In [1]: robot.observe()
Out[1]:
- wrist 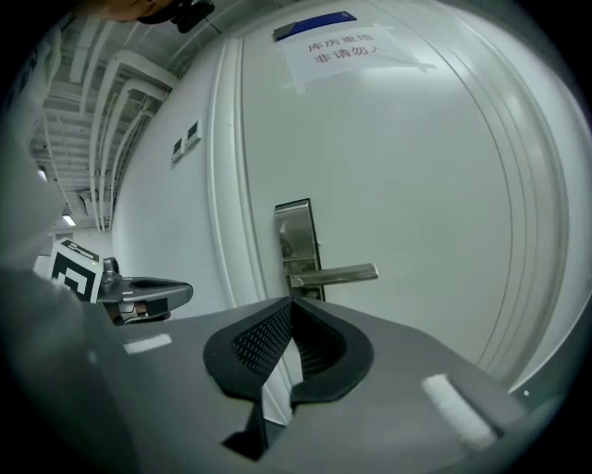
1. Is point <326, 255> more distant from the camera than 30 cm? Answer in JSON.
{"value": false}
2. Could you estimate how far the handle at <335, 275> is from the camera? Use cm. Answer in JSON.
{"value_cm": 17.9}
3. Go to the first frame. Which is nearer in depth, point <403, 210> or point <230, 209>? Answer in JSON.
{"value": "point <403, 210>"}
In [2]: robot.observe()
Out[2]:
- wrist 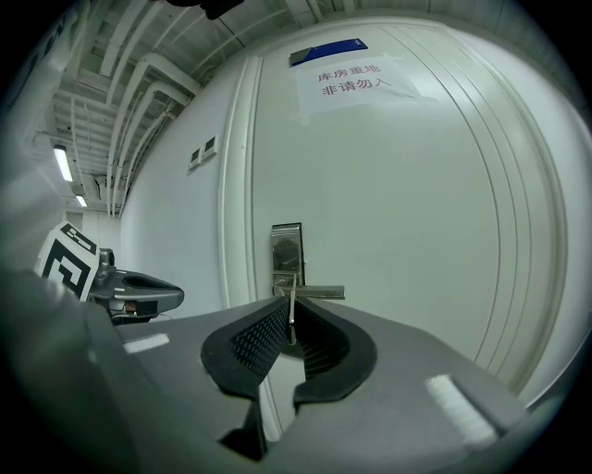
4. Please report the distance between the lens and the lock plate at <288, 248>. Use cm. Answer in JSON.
{"value_cm": 28.0}
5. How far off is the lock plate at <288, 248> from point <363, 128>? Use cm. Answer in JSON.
{"value_cm": 29.6}
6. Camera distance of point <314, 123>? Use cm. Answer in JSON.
{"value_cm": 26.9}
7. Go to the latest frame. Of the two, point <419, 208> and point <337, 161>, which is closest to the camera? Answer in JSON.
{"value": "point <419, 208>"}
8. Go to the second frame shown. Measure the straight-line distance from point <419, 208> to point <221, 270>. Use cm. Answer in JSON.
{"value_cm": 46.1}
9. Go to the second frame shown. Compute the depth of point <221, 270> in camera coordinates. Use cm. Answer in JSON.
{"value_cm": 33.9}
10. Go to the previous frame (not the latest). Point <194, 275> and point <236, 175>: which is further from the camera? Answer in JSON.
{"value": "point <194, 275>"}
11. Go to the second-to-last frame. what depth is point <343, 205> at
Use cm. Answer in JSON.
{"value_cm": 21.7}
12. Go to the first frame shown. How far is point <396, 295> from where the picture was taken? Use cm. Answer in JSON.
{"value_cm": 20.0}
